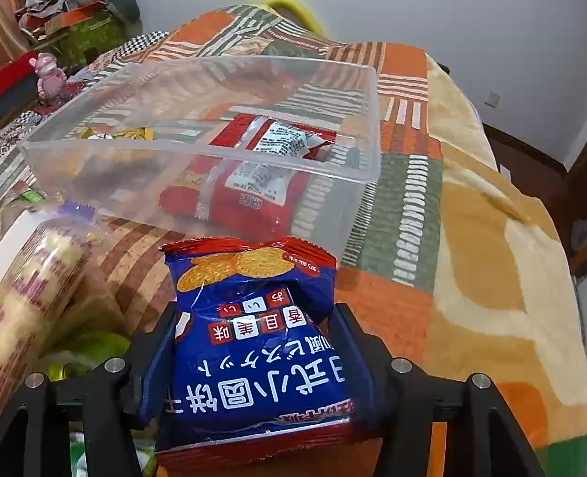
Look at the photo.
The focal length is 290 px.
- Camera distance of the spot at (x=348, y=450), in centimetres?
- 10.0 centimeters.
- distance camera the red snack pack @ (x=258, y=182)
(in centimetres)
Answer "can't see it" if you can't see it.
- Looks like 13.2 centimeters.
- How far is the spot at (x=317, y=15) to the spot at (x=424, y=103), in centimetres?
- It comes to 115.9 centimeters.
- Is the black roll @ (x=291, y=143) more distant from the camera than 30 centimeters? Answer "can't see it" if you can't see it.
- can't see it
